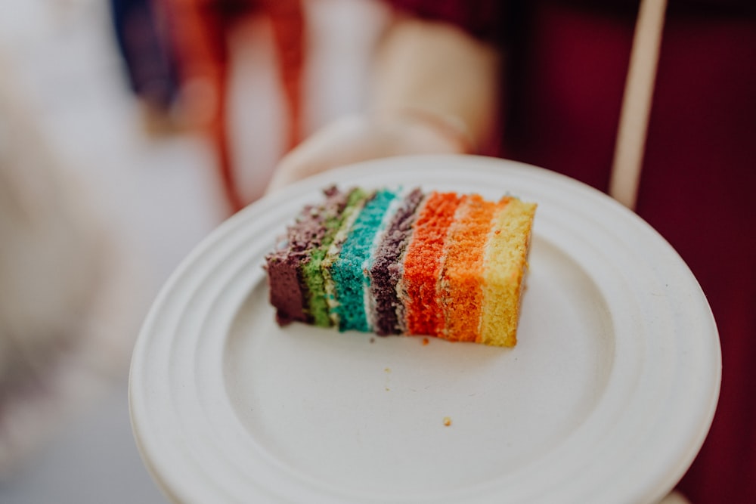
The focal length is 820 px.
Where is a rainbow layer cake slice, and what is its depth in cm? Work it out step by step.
Location: (406, 264)
Opposite edges: (265, 266), (526, 264)
Size in pixels = √((526 - 265)² + (266 - 264)²) = 261 px
True size ≈ 10.2 cm
Depth = focal length · true size / size in pixels = 820 · 10.2 / 261 = 32.0 cm
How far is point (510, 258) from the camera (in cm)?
30.5
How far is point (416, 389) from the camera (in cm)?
30.1
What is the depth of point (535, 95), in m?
0.429
